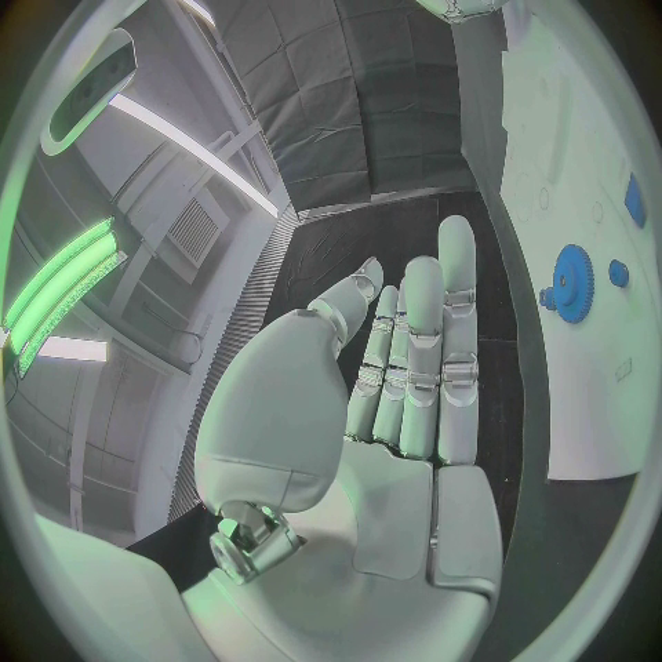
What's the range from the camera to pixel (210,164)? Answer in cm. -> The depth is 102 centimeters.
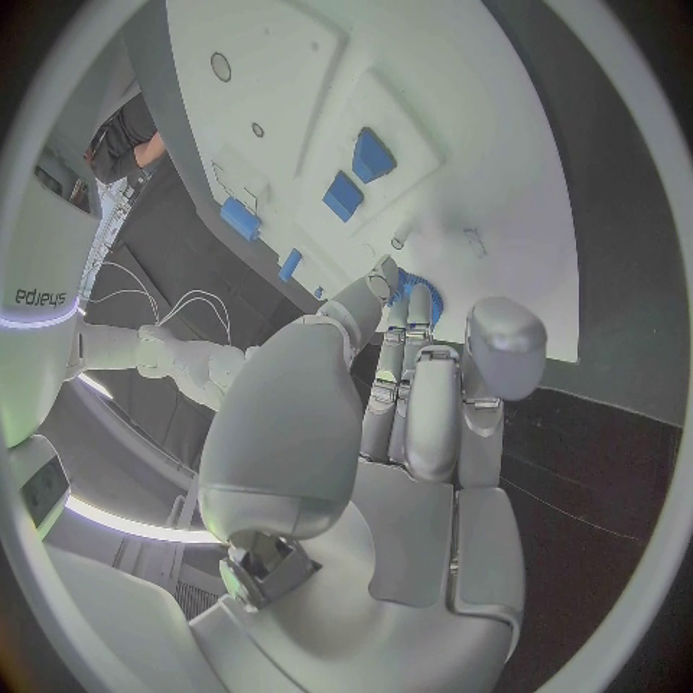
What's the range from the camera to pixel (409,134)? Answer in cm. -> The depth is 7 centimeters.
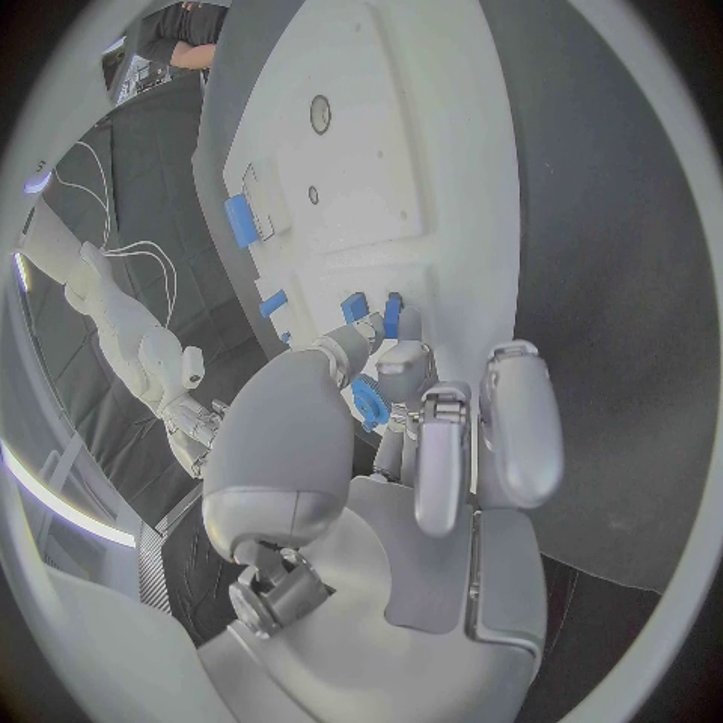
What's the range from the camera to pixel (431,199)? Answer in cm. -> The depth is 10 centimeters.
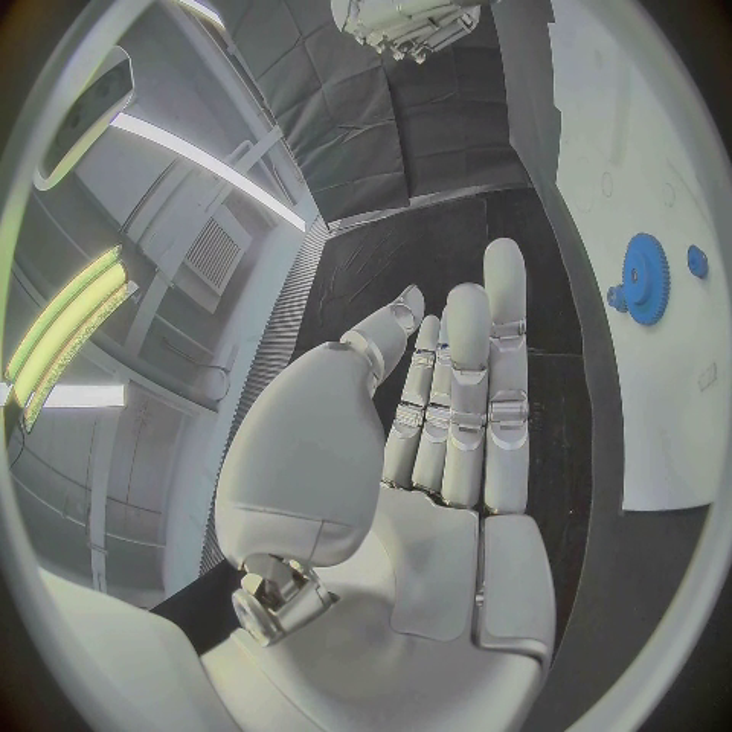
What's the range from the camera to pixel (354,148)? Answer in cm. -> The depth is 88 centimeters.
